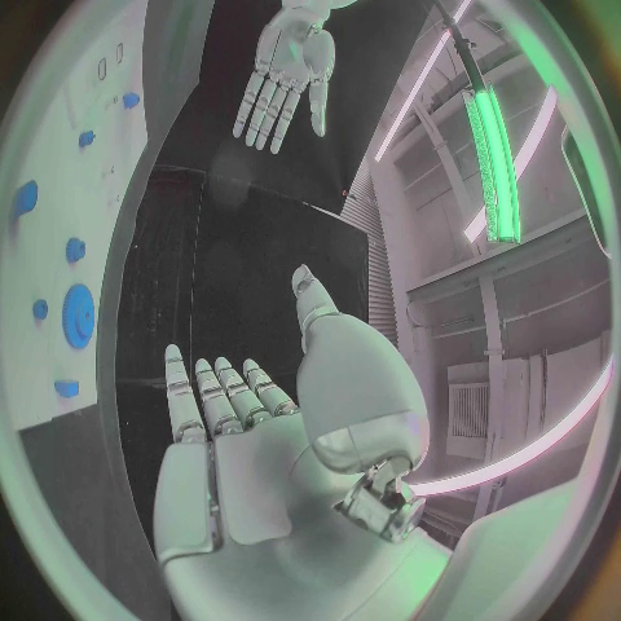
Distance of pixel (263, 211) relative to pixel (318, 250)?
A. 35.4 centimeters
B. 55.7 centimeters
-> A
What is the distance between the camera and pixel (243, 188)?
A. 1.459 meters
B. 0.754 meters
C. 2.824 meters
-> B
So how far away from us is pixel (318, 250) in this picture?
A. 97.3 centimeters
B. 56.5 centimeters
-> A
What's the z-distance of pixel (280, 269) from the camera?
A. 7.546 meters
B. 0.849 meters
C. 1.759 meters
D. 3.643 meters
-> B
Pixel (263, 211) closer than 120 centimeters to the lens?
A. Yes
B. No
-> A
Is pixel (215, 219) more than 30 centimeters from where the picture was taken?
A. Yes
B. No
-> A
